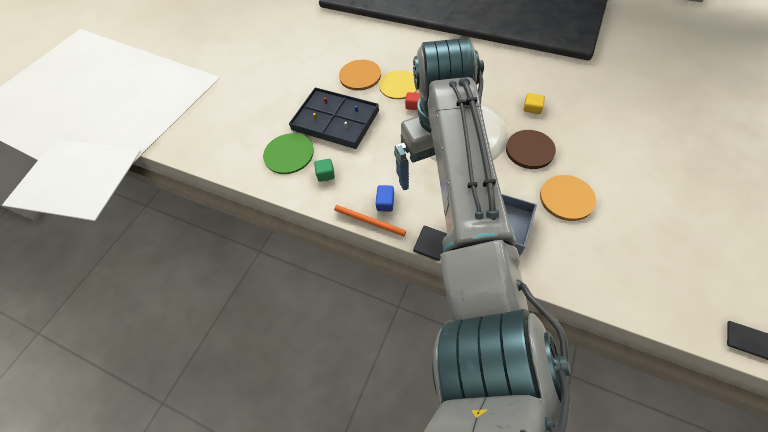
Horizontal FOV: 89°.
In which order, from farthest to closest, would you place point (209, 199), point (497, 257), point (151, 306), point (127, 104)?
point (151, 306), point (127, 104), point (209, 199), point (497, 257)

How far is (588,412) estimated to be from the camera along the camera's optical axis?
1.216 metres

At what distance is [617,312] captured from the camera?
0.620 metres

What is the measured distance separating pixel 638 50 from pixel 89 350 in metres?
1.935

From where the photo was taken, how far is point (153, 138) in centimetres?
88.0

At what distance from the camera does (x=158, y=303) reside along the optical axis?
1496mm

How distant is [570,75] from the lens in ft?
2.943

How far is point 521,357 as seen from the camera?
0.300m

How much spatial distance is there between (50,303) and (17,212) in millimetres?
504

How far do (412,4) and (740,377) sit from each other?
40.25 inches

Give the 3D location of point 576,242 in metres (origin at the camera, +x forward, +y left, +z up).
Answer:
(0.685, -0.334, -0.046)

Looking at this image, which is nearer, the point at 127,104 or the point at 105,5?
the point at 127,104

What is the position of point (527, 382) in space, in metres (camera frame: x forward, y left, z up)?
(0.293, -0.106, -0.124)

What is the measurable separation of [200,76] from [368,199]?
1.874ft

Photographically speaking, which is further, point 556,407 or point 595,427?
point 595,427

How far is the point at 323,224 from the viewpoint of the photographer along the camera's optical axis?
0.752 metres

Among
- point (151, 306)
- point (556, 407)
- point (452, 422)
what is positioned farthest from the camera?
point (151, 306)

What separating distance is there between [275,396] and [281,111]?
931 mm

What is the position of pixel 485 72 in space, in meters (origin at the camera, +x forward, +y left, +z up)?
(0.921, -0.237, 0.334)

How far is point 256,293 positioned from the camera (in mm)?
1490

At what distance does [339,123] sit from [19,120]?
778 mm

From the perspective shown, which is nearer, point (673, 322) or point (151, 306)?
point (673, 322)

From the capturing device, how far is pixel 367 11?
1046 mm
